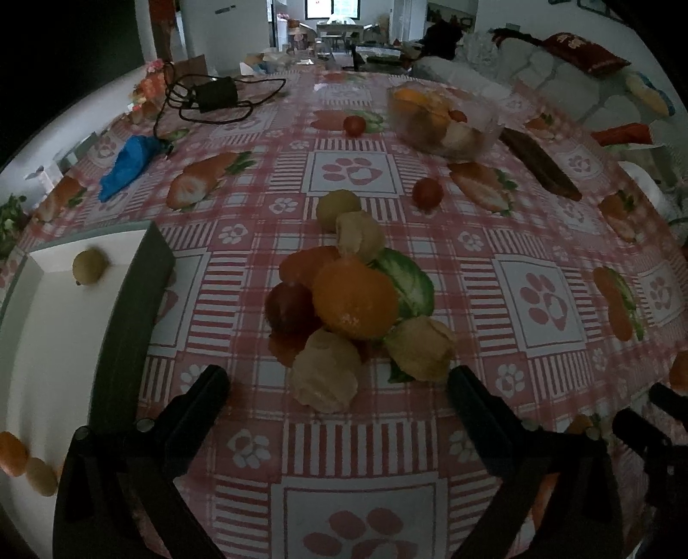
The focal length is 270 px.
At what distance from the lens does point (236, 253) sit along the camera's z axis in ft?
0.49

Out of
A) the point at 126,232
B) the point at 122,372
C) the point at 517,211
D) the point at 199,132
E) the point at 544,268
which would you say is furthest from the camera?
the point at 199,132

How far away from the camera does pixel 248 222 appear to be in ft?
0.54

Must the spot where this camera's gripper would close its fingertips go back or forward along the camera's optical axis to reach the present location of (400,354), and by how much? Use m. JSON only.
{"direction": "back", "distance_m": 0.021}

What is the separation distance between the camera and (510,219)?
175 mm

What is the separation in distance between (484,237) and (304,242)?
0.12 metres

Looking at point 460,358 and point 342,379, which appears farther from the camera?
point 460,358

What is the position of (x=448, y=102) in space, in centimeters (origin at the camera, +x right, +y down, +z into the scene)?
(12.5, -21.4, 22.1)

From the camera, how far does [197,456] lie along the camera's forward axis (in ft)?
0.29

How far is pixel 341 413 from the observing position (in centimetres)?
10.5

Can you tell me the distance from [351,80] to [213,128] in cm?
28.7

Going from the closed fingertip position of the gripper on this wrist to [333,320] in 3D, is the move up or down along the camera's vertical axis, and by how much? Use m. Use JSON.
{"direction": "up", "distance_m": 0.025}

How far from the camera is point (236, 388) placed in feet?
0.36

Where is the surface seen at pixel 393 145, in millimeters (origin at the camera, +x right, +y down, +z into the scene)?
(55, -145, 225)

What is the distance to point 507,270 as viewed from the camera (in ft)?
0.48

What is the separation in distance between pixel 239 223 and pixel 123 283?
87 millimetres

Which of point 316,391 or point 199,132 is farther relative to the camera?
point 199,132

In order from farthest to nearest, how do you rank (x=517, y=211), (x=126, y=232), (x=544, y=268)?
(x=517, y=211) → (x=544, y=268) → (x=126, y=232)

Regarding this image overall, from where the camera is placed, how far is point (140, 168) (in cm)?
20.7

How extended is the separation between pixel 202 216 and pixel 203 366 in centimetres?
11.2

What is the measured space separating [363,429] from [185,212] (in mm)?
189

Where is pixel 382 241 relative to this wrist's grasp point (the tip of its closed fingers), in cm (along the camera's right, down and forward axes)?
(2.4, -6.2, 0.4)

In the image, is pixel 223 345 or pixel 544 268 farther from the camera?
pixel 544 268

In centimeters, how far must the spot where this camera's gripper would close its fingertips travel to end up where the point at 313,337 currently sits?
3.5

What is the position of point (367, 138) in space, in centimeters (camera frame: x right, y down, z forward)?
(3.0, -15.5, 23.2)

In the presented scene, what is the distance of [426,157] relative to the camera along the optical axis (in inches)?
8.55
